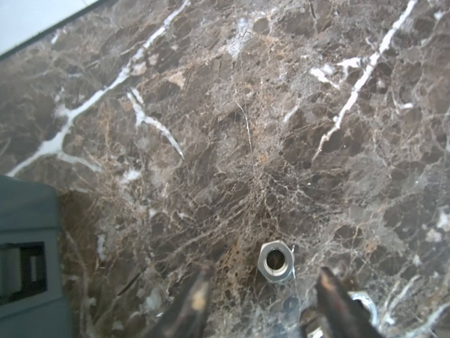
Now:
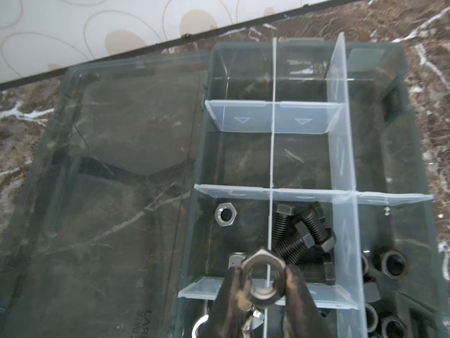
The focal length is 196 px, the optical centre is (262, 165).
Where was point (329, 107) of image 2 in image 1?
out of view
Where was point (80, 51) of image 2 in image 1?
out of view
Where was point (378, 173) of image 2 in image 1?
out of view
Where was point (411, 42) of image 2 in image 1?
[121, 90]
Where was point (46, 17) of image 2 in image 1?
out of view
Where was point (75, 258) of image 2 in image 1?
out of view
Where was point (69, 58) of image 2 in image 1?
out of view
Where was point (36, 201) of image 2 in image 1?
out of view
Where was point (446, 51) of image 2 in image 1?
[174, 88]
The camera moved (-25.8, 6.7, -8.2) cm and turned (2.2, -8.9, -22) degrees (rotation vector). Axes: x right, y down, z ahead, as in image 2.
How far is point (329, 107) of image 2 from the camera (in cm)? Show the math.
Match in image 1: out of view, so can't triangulate
Depth by eye ≈ 17.5 cm
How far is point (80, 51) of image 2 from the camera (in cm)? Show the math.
Match in image 1: out of view, so can't triangulate
Depth by eye ≈ 28.9 cm
